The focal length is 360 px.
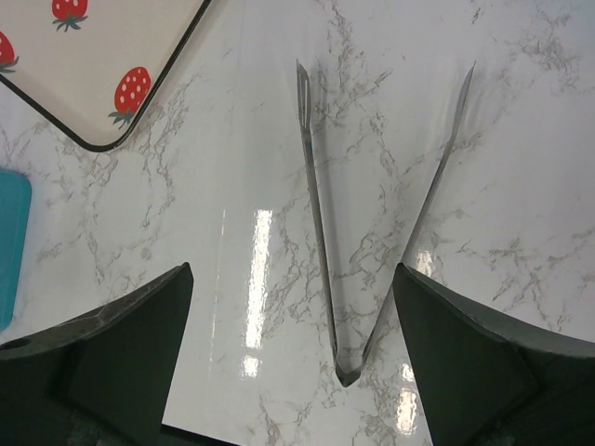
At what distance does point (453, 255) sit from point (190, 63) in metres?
0.301

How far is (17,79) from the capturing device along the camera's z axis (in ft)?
1.306

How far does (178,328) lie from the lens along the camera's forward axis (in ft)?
0.439

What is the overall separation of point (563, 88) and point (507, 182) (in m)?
0.082

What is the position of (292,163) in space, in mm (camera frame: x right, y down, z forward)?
(-3, -54, 330)

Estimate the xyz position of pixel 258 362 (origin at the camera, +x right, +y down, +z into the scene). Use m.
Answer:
(-0.034, 0.130, 0.338)

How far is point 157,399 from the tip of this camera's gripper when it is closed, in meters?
0.065

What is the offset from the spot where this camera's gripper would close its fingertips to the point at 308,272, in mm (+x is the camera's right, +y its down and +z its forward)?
(13, 23, 178)

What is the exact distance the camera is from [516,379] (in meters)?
0.067

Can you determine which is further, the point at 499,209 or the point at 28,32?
the point at 28,32

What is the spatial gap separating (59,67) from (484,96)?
423 mm

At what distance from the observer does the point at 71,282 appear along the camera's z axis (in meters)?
0.388

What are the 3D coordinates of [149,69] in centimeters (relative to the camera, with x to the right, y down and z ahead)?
(-14.6, -15.4, 36.0)

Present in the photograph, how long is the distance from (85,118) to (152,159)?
91 millimetres

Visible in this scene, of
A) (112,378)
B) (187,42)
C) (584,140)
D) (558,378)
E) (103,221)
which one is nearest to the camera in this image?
(558,378)

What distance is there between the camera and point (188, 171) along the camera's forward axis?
0.354m

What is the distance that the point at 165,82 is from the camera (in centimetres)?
36.0

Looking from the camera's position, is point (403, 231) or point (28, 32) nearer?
point (403, 231)

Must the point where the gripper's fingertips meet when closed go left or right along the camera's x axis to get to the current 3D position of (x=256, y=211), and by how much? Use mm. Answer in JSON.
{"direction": "left", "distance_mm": 35}

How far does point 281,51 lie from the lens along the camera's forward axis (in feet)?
1.089

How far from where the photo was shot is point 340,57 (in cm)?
31.9

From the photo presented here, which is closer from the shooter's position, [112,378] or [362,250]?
[112,378]

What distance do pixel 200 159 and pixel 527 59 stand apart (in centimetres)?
29.2

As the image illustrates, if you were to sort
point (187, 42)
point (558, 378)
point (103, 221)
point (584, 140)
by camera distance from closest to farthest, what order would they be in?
1. point (558, 378)
2. point (584, 140)
3. point (187, 42)
4. point (103, 221)

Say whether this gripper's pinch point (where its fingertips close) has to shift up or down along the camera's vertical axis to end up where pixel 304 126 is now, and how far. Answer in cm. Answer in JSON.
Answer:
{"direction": "up", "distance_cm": 10.8}

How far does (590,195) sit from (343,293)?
0.206 meters

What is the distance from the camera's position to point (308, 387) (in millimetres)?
327
